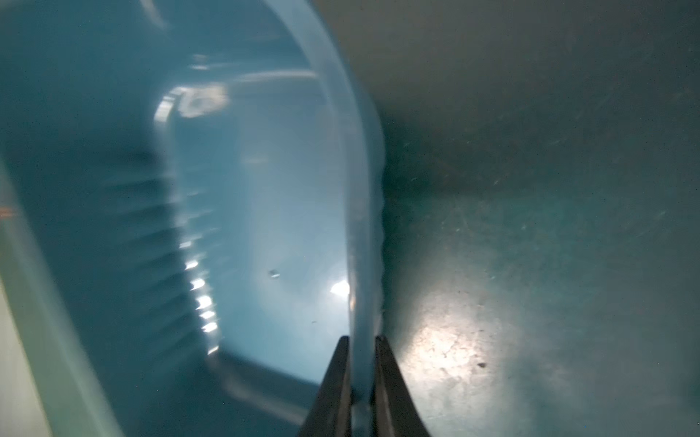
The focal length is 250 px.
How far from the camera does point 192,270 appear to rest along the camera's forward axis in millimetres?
186

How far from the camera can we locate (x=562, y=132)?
11.3 cm

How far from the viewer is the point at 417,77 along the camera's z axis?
0.429ft

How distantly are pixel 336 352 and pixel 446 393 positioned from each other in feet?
0.37

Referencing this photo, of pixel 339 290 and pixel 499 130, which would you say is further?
pixel 339 290

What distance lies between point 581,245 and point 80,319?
273 millimetres

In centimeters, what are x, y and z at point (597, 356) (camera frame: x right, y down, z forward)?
(12.2, 6.6, 12.3)

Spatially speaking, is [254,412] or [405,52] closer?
[405,52]

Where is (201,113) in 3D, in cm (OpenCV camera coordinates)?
(-9.5, -6.0, 15.4)

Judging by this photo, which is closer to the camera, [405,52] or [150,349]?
[405,52]

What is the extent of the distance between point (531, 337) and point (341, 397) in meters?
0.12

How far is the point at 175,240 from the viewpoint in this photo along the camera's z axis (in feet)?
0.59

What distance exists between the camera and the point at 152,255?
6.72 inches

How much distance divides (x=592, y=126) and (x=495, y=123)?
3.9 centimetres

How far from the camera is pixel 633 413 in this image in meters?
0.12

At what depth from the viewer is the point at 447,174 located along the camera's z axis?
133 mm

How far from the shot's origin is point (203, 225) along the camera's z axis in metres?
0.18

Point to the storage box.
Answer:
(352, 151)
